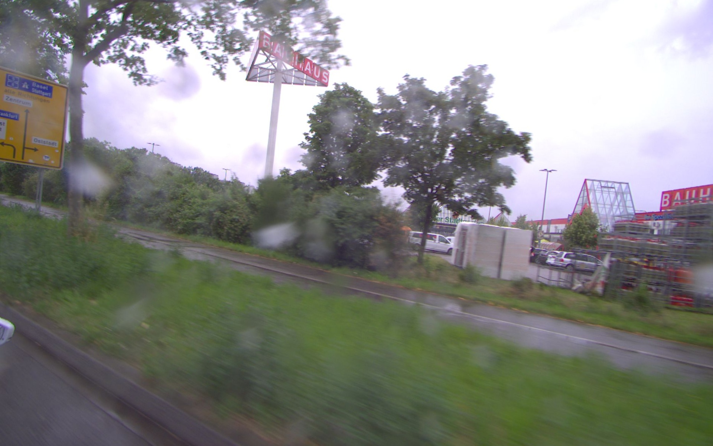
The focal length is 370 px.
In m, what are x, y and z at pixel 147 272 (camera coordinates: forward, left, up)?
(5.30, 3.04, -0.54)

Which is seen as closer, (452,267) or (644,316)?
(644,316)

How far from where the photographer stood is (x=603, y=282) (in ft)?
46.5

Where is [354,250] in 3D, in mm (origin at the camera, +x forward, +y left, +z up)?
(12880, 129, -600)

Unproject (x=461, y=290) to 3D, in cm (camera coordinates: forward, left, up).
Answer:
(1000, -283, -150)

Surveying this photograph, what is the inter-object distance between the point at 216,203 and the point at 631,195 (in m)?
74.8

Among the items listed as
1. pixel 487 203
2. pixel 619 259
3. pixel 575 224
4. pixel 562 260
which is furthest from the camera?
pixel 575 224

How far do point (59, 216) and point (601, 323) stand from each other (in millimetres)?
18091

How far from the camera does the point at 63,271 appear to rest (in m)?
4.67

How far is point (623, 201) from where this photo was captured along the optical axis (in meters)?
66.1

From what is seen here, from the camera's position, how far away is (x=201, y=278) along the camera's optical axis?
6.31 meters

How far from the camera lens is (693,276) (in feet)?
47.1

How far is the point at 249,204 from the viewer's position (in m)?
16.6

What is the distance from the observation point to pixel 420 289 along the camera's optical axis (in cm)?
1001

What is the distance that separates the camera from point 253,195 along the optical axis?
1693 centimetres

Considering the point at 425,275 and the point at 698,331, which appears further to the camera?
the point at 425,275

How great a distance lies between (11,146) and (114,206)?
8596 millimetres

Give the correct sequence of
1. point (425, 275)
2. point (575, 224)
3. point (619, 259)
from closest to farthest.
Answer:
point (425, 275) < point (619, 259) < point (575, 224)

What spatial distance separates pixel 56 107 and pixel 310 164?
11.7 meters

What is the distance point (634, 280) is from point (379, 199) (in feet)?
39.0

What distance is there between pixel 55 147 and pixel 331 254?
1128 cm

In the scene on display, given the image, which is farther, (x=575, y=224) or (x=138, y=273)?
(x=575, y=224)

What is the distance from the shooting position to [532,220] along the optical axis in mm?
56120
